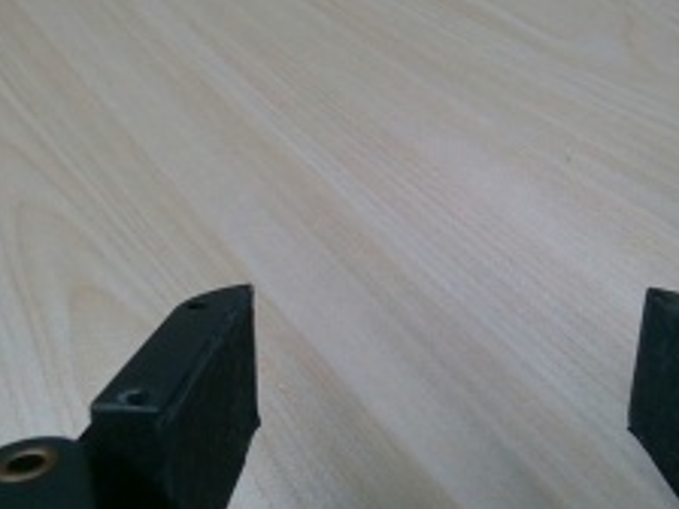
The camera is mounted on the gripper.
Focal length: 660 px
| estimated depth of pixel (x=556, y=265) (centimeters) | 15.3 |
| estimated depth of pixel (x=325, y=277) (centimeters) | 16.3 |
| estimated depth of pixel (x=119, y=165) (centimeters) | 20.5 |
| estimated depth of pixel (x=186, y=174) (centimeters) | 19.7 |
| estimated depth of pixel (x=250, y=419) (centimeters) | 9.7 |
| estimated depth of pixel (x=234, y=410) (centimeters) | 8.9 |
